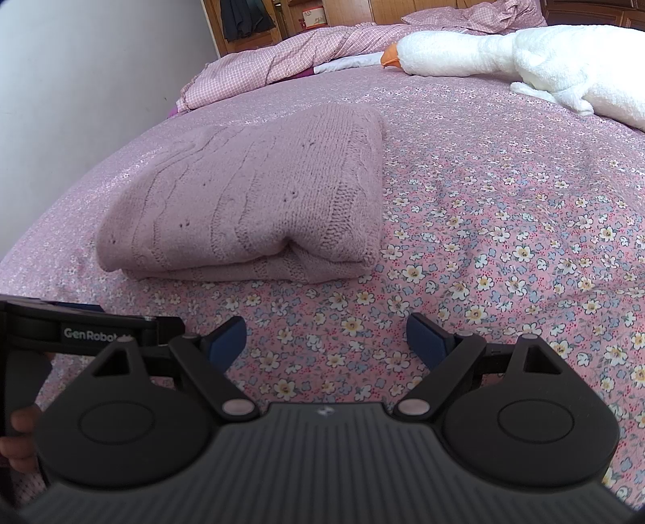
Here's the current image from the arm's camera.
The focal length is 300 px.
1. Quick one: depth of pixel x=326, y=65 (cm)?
104.8
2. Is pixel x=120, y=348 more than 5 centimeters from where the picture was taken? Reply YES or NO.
YES
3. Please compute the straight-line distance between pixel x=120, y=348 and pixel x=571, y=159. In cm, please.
36.0
